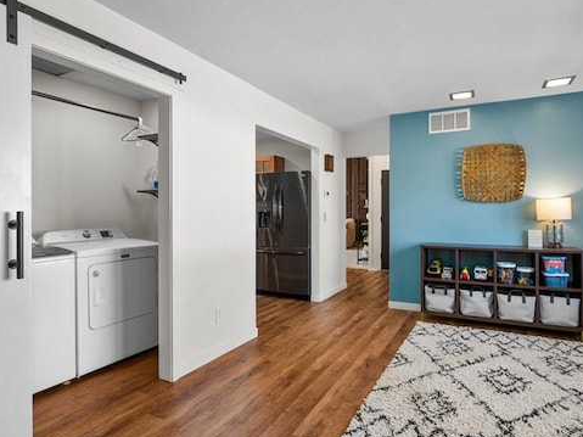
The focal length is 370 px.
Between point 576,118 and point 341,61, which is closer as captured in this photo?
point 341,61

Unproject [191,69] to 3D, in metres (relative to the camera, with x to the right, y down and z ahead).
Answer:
(-0.76, -1.15, 2.87)

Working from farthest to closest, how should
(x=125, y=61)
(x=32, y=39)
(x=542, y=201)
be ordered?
1. (x=542, y=201)
2. (x=125, y=61)
3. (x=32, y=39)

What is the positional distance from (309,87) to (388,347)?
8.43 feet

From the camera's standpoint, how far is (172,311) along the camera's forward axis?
274cm

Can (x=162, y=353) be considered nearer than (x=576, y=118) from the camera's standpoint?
Yes

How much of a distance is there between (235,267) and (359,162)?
7.55 m

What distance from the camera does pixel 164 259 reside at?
2768 mm

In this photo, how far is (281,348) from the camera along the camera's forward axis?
131 inches

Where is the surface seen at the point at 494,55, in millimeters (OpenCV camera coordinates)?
(1591, -1274, 2789)

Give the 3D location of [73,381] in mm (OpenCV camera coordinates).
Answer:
(-1580, 1188, 2764)

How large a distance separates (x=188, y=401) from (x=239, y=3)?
2479 millimetres

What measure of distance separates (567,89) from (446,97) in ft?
3.87

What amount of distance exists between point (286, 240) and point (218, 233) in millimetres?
2127

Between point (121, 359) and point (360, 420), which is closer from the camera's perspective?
point (360, 420)

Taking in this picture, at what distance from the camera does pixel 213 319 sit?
3.13 metres

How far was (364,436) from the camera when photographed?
1.97 m

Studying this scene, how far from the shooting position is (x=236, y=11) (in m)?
2.24

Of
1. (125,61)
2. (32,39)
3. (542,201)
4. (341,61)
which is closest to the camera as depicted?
(32,39)

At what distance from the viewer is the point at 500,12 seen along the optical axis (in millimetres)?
2175

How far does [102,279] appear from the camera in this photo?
9.60 ft

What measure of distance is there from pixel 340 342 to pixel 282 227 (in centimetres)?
214

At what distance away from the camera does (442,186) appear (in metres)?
4.42
